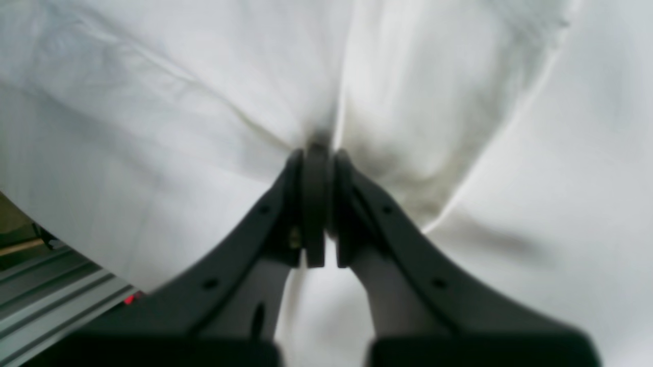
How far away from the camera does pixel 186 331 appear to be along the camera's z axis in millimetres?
47

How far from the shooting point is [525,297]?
0.116 meters

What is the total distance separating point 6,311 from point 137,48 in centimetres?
25.6

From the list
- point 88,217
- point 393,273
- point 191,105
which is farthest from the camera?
point 88,217

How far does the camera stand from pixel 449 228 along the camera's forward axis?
12.0 cm

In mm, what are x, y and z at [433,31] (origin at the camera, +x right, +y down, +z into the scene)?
(40, -57, 104)

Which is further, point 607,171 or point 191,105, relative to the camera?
point 191,105

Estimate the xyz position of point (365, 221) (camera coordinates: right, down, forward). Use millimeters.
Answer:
(11, 11, 83)

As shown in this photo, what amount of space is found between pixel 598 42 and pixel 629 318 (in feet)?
0.337

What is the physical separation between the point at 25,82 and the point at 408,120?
258mm

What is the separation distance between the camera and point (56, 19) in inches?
6.46

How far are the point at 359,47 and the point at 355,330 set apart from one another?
0.140m

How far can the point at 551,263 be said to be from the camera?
0.359 feet

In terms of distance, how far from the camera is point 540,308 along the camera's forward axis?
11.6 centimetres

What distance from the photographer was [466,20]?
0.324 feet

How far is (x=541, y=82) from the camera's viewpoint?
0.096 m

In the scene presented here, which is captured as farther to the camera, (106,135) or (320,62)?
(106,135)

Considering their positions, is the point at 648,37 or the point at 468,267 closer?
the point at 648,37

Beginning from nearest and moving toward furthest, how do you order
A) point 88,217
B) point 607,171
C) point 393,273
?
point 393,273, point 607,171, point 88,217

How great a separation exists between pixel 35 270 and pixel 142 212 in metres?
0.178

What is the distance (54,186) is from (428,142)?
0.878ft

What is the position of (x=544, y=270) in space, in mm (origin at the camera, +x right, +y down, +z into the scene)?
(87, 35, 111)

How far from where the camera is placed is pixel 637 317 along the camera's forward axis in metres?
0.103
